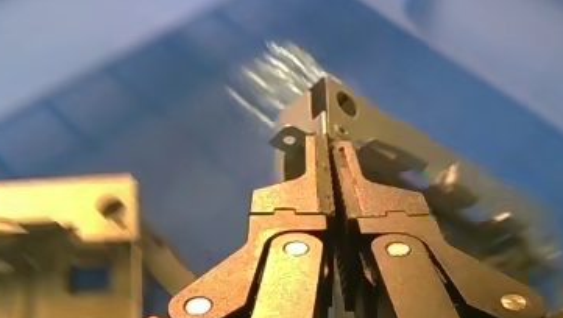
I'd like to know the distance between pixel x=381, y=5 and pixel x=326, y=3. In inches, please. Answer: 1.1 in
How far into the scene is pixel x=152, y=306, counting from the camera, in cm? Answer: 23.8 cm
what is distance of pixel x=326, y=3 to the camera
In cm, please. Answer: 35.5 cm
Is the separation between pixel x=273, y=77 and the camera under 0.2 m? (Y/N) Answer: N
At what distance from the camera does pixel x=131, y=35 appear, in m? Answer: 0.321 m
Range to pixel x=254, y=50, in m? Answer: 0.331 m
